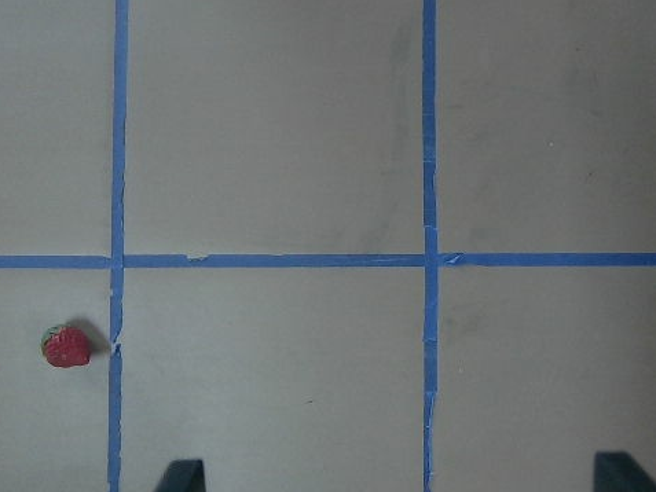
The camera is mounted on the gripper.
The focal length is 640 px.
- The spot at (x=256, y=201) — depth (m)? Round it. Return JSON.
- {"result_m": 0.50}
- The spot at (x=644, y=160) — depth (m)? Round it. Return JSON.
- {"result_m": 0.49}
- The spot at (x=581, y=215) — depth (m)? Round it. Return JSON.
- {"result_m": 0.49}
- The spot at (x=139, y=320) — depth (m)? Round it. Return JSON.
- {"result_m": 0.50}
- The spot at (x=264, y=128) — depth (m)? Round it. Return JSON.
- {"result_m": 0.50}
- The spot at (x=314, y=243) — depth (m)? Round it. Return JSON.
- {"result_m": 0.50}
